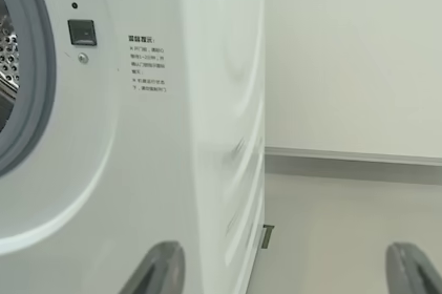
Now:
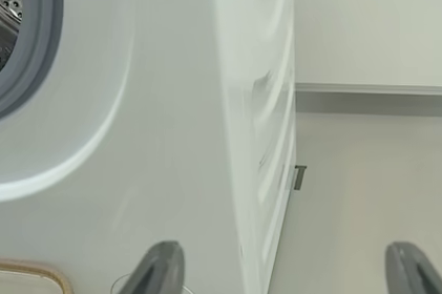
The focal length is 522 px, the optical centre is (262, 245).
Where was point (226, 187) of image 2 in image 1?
[195, 252]
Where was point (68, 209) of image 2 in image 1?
[46, 267]
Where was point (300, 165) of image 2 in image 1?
[268, 224]
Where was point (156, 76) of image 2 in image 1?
[136, 154]
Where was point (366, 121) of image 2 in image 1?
[333, 183]
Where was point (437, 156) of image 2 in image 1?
[397, 220]
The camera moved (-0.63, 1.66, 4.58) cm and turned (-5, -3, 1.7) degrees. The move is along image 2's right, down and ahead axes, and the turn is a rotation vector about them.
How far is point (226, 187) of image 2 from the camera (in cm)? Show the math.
Match in image 1: (195, 252)
Lens distortion: small
Without the rotation = (195, 252) rotated by (5, 3, -1.7) degrees = (222, 208)
Disparity in y = 208 - 187 = 21 px
Pixels from centre = 208 - 245 = -37 px
Depth = (focal length * move down - pixels from centre * move ahead) / disparity = (522 * 1.66 - (-37) * 4.58) / 21 = (866.52 - (-169.46)) / 21 = 1035.98 / 21 = 49.3 cm
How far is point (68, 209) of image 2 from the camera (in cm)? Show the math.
Match in image 1: (46, 267)
Lens distortion: small
Without the rotation = (46, 267) rotated by (5, 3, -1.7) degrees = (78, 227)
Disparity in y = 227 - 209 = 18 px
Pixels from centre = 227 - 245 = -18 px
Depth = (focal length * move down - pixels from centre * move ahead) / disparity = (522 * 1.66 - (-18) * 4.58) / 18 = (866.52 - (-82.44)) / 18 = 948.96 / 18 = 52.7 cm
